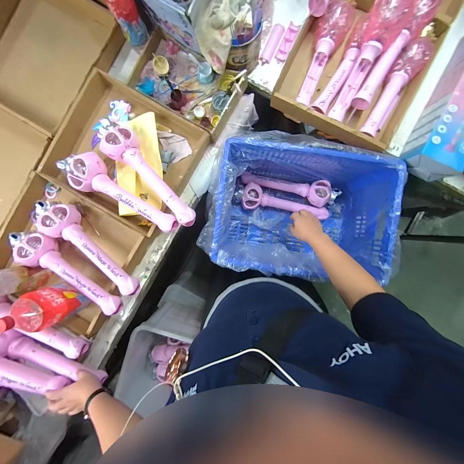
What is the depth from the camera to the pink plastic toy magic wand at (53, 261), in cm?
57.4
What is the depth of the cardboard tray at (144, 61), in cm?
59.7
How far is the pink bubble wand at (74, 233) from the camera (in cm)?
57.1
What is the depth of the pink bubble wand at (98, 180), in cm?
58.8
